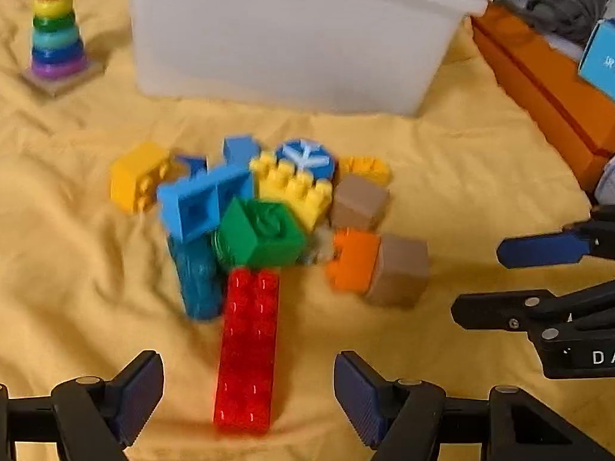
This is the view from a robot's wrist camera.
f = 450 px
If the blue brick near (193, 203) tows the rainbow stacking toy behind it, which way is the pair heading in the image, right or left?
Right
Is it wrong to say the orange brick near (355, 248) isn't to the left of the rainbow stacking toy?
No
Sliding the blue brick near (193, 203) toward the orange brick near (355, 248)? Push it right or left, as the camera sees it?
Right
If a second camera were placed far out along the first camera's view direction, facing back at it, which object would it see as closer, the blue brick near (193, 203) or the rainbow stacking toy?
The rainbow stacking toy
